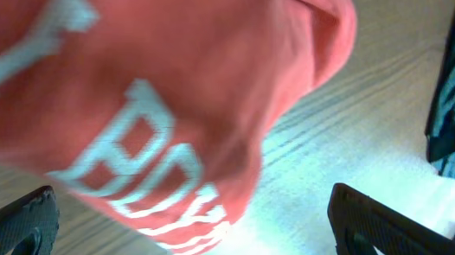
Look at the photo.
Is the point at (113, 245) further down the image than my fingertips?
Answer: yes
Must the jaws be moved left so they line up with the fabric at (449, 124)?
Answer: no
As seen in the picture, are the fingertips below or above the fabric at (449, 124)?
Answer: below
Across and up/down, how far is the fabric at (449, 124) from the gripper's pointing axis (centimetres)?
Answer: 32.9 centimetres to the right; 11.4 centimetres down
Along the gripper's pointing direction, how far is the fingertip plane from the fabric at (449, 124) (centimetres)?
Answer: 24.0 centimetres
